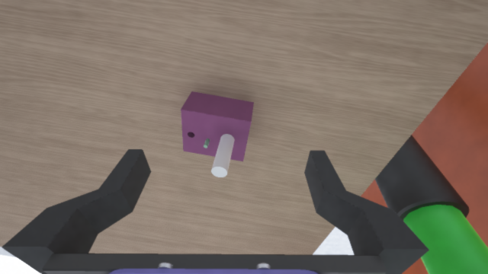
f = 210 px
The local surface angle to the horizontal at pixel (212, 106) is 90 degrees.
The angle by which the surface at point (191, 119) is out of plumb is 90 degrees.
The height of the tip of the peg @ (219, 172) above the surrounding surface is 46 millimetres.
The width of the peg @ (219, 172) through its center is 15 millimetres.
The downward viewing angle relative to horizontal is 50 degrees.
